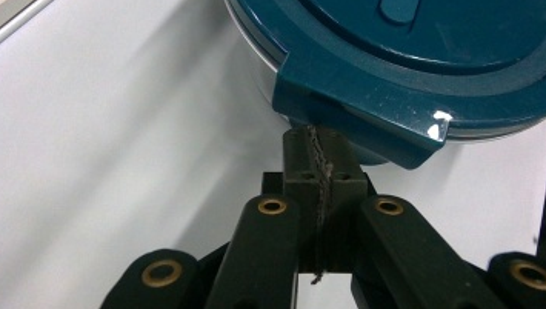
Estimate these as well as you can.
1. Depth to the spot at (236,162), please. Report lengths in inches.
6.0 inches
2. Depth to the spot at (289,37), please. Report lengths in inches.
3.8 inches
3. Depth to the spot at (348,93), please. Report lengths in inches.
3.5 inches
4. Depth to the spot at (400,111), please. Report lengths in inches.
3.5 inches
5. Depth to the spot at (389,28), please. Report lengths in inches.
3.9 inches
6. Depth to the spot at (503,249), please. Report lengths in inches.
5.8 inches
